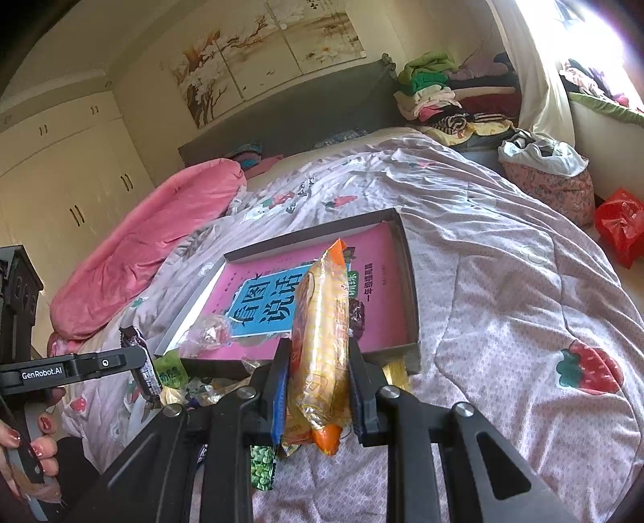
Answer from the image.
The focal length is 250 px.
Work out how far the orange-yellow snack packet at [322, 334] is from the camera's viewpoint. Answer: 98 mm
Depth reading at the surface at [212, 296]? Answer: 367 mm
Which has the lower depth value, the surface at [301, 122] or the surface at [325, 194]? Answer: the surface at [325, 194]
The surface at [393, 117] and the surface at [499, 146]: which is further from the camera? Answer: the surface at [393, 117]
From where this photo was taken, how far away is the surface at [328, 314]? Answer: 105 mm
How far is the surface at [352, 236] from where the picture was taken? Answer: 347 mm
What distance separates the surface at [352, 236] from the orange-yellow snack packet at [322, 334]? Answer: 268 mm
